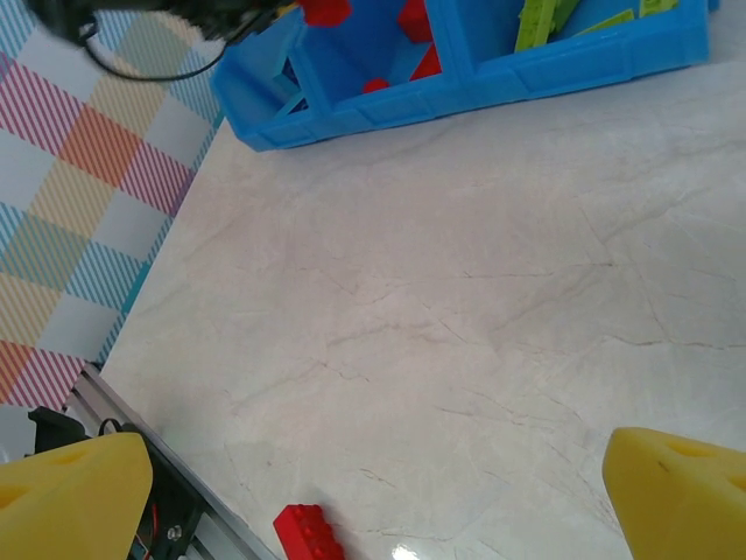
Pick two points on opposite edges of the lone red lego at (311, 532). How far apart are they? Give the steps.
Actual size ~ 4.1 cm
Edge pixels: (276, 532), (333, 532)
Apparent size = 333 - 276 = 57 px
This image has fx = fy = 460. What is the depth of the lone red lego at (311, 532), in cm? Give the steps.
Distance from the camera = focal length * actual size / apparent size = 460 * 4.1 / 57 = 33.1 cm
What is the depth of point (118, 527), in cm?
8.3
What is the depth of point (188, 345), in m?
0.547
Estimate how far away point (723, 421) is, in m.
0.224
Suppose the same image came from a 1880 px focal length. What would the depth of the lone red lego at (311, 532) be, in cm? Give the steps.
Distance from the camera = focal length * actual size / apparent size = 1880 * 4.1 / 57 = 135.2 cm
